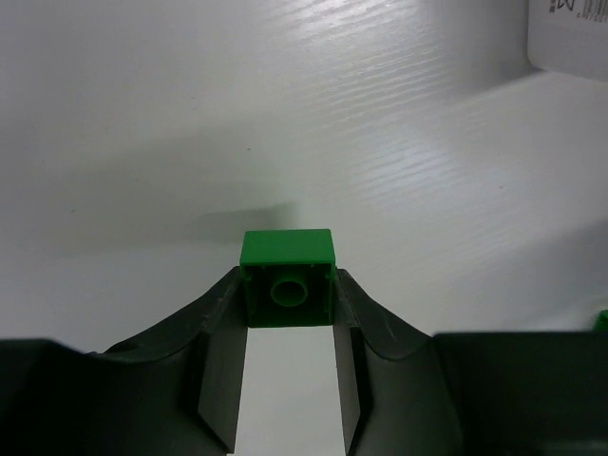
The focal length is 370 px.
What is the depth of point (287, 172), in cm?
15.6
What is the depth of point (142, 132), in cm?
13.9
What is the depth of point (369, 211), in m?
0.172
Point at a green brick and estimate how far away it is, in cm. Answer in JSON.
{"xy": [288, 266], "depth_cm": 13.2}
